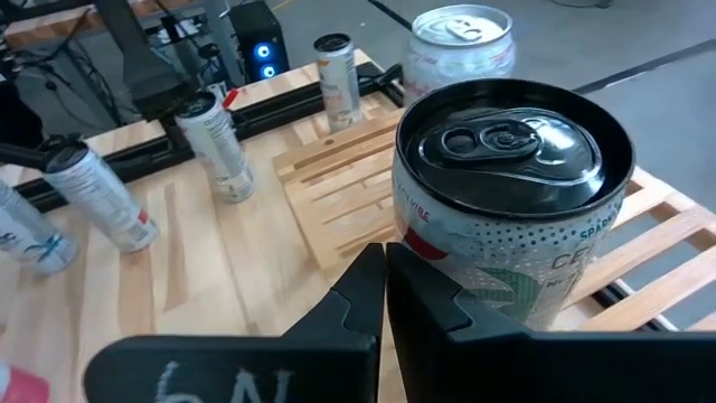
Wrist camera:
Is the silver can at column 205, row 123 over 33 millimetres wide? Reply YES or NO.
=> YES
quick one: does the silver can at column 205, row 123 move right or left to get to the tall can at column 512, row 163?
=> Right
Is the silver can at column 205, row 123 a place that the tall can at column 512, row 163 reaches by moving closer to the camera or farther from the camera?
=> Farther
